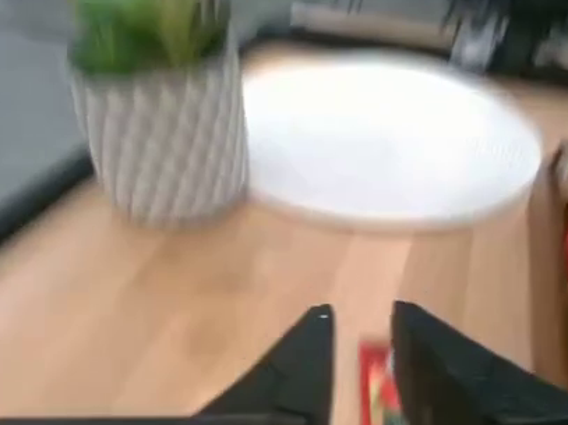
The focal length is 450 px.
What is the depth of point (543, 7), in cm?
57.0
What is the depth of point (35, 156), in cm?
210.4
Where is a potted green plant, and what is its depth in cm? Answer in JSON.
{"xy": [155, 85], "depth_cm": 29.8}
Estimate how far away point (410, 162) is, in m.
0.46
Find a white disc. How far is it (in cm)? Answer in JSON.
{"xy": [391, 145], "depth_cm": 48.6}
